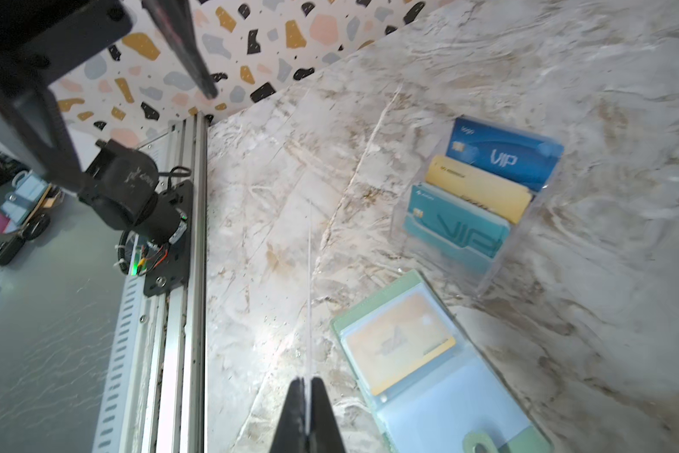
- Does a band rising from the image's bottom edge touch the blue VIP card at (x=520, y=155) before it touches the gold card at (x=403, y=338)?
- no
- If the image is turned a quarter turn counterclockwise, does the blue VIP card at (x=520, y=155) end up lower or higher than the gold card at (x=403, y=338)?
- higher
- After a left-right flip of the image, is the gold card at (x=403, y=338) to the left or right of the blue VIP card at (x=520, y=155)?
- right
